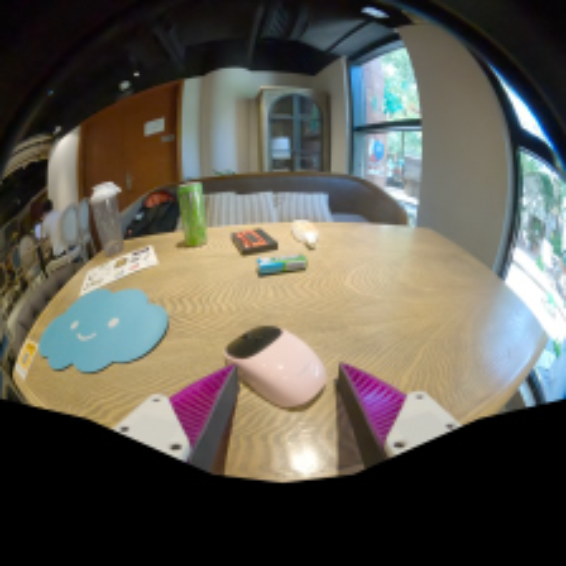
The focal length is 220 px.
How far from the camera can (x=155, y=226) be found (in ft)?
3.837

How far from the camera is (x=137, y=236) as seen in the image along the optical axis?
112.9 centimetres

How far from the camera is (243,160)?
2.526 meters

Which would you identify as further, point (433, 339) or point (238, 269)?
point (238, 269)

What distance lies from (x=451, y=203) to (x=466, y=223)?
160 mm

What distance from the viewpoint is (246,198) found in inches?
50.90

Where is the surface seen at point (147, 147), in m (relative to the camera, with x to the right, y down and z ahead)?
(-1.888, -1.874, 2.184)

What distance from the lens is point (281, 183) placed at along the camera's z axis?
4.617 ft

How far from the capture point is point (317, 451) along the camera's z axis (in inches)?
5.26

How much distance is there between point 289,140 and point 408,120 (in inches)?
56.79

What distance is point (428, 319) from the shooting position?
0.854 feet

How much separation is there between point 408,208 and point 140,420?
1.920 m

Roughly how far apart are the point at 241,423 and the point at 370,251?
0.422 m

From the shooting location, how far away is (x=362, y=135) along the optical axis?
1.859 metres

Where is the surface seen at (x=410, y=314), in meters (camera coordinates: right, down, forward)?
(0.179, 0.045, 0.272)

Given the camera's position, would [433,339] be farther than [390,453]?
Yes

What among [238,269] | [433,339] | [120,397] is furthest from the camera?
[238,269]

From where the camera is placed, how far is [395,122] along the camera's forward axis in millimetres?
1288

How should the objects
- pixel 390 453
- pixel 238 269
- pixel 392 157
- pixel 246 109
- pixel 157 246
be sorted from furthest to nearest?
pixel 246 109, pixel 392 157, pixel 157 246, pixel 238 269, pixel 390 453

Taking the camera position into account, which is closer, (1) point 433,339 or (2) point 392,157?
(1) point 433,339

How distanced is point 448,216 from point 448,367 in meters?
1.177

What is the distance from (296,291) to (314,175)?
134.1 cm

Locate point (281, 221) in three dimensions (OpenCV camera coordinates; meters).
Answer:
(-0.009, -0.345, 1.214)
